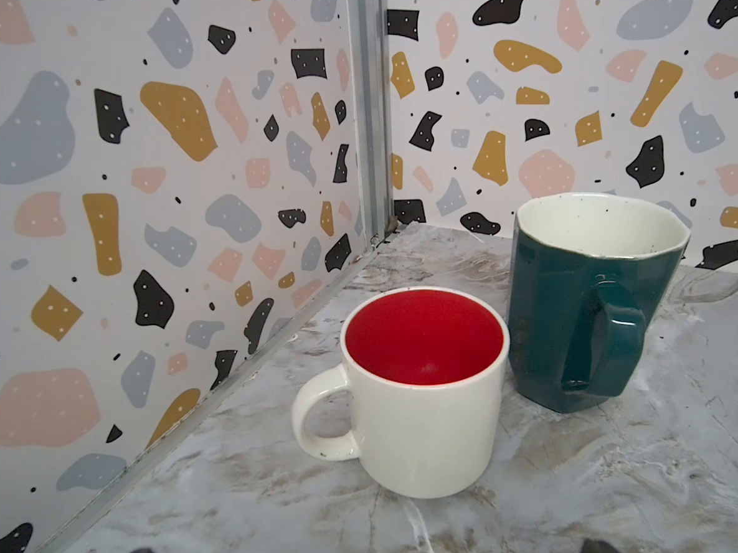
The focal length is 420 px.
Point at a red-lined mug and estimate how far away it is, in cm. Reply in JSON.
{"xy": [423, 339], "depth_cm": 25.2}
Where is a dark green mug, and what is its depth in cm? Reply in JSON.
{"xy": [589, 266], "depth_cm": 19.9}
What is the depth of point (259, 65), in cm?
35.4
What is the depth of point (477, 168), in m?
0.474
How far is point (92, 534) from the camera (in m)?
0.227
